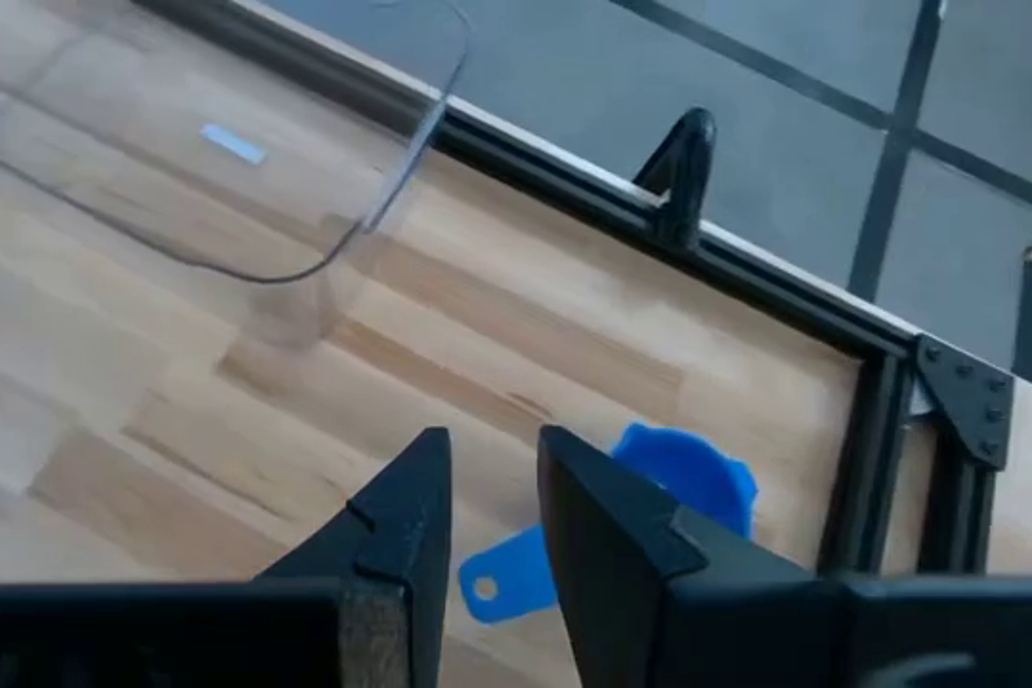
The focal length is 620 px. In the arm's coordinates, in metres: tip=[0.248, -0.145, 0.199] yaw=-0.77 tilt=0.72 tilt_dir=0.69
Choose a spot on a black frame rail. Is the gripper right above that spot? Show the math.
Black frame rail: pixel (912, 362)
Going straight down, the gripper lands at: (419, 531)
Offset right in the picture ≈ 0.287 m
Offset up in the picture ≈ 0.096 m
Picture right, in the arm's axes = (cos(yaw), sin(yaw)) = (cos(-0.77), sin(-0.77)) = (0.718, -0.696)
Picture up, in the arm's axes = (-sin(yaw), cos(yaw)) = (0.696, 0.718)
Move = offset right × picture right + offset up × picture up = 0.287 × (0.718, -0.696) + 0.096 × (0.696, 0.718) = (0.273, -0.131) m
New position = tip + move = (0.248, -0.145) + (0.273, -0.131) = (0.521, -0.276) m
Length of the move = √(0.273² + (-0.131)²) = 0.303 m
Lined up (within 0.02 m)? 0.303 ≥ 0.02, so no
